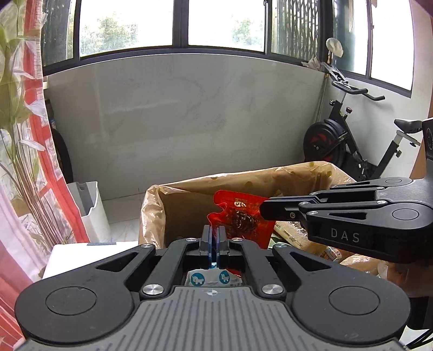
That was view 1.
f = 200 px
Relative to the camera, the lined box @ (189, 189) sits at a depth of twenty-eight centimetres.
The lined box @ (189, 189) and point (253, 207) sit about thirteen centimetres from each other.
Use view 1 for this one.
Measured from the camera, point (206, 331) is four centimetres away.
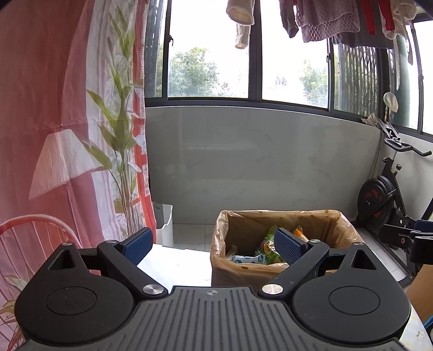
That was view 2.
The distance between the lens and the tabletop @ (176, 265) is fifty-nine centimetres.
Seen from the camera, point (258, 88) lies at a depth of one hundred fifty-one centimetres.
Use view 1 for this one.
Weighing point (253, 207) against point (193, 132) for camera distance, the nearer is point (253, 207).
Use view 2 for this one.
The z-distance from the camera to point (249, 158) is one hundred fifty-six centimetres.
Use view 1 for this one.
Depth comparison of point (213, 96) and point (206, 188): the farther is point (213, 96).
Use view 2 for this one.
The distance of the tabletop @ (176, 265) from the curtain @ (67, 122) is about fifty-one centimetres.
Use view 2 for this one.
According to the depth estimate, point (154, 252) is sixty-four centimetres from the camera.
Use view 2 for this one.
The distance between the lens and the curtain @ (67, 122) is thirty-seven centimetres.
